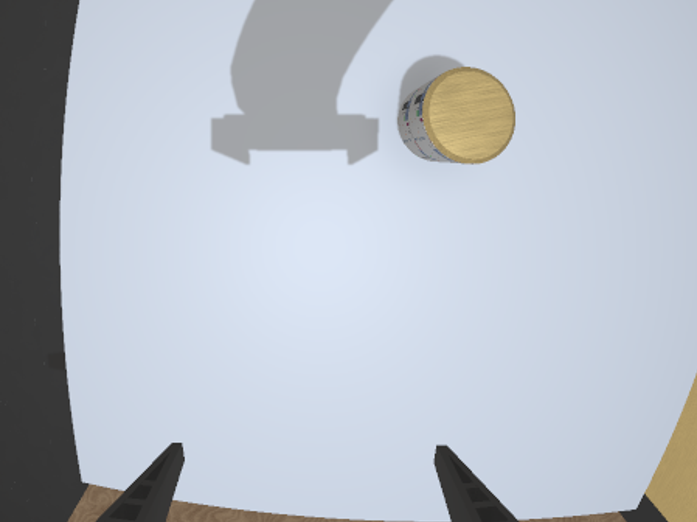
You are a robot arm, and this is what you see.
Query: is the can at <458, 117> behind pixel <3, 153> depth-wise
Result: no
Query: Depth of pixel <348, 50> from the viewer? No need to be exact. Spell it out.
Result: forty-two centimetres
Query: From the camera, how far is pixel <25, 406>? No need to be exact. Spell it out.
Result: one hundred fourteen centimetres
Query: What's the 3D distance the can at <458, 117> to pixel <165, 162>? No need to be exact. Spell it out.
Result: twenty-seven centimetres
